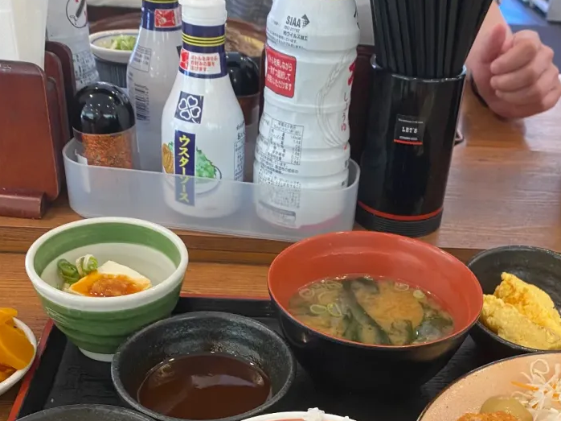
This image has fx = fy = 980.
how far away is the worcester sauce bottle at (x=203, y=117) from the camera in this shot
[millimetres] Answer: 605 millimetres.
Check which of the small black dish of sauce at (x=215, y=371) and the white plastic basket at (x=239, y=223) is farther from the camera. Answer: The white plastic basket.
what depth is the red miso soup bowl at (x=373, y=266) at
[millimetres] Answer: 588 millimetres.
